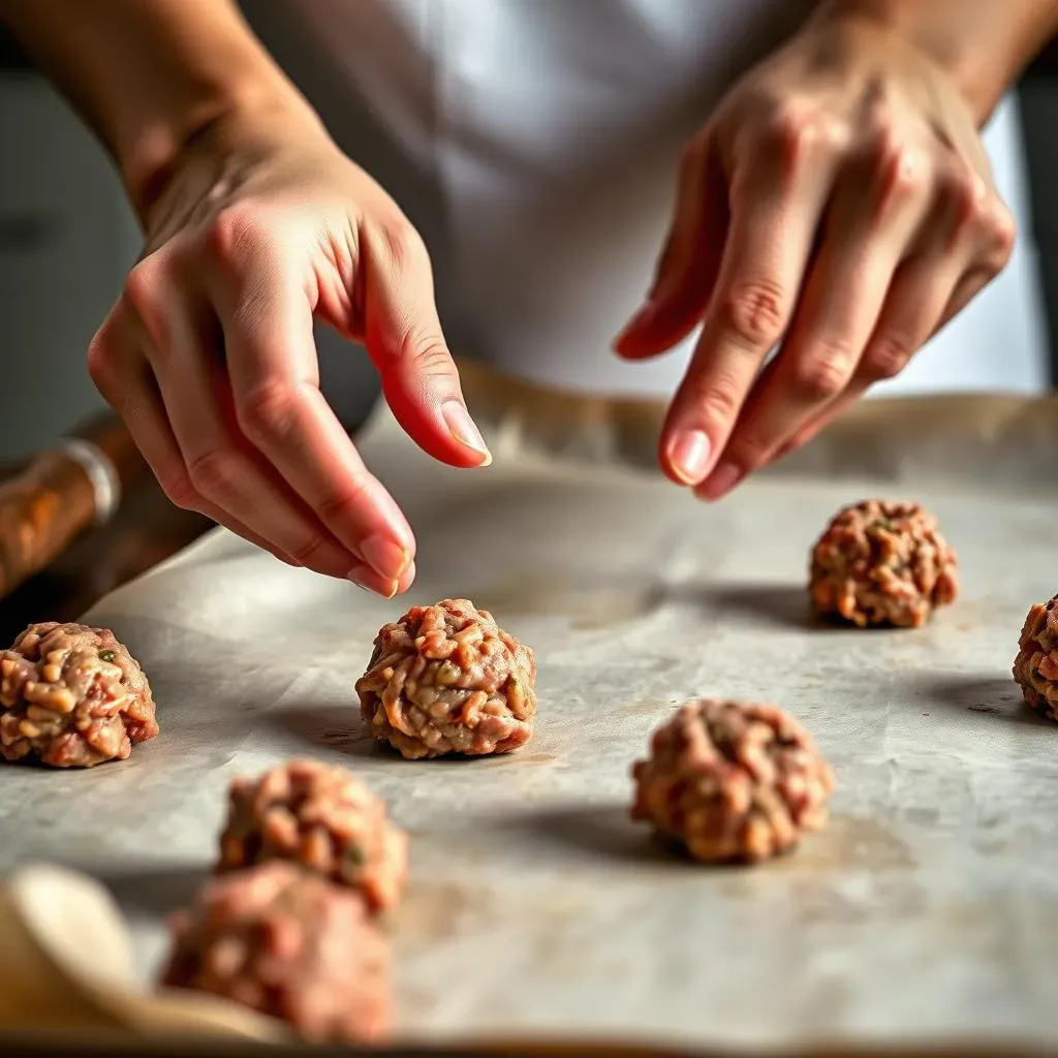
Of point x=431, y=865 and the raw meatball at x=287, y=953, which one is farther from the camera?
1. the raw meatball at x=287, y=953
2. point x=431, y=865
2
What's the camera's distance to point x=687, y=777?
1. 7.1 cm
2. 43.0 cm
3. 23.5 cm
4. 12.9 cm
2
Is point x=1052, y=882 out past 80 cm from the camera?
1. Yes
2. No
2
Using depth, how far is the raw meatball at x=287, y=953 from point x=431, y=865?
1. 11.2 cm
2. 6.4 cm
2
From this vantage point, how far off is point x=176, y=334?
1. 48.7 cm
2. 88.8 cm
1
